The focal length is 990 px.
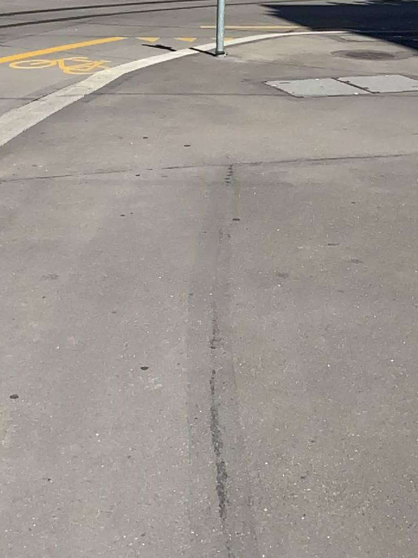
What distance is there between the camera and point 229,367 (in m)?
3.28

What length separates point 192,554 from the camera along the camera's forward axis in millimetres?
2349

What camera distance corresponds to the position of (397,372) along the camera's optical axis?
3.29 m

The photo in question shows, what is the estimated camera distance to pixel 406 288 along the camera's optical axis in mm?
3961

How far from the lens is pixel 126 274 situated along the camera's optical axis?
4.02 metres

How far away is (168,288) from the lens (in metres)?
3.89

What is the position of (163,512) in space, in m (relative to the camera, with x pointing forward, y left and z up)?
(2.50, 0.11, -0.58)

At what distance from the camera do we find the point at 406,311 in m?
3.75

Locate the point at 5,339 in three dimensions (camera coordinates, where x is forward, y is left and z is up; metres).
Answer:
(3.42, 0.71, -0.21)

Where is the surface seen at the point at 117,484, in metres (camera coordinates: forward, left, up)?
(2.61, 0.24, -0.54)

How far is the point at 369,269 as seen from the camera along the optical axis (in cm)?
413

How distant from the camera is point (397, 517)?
252cm
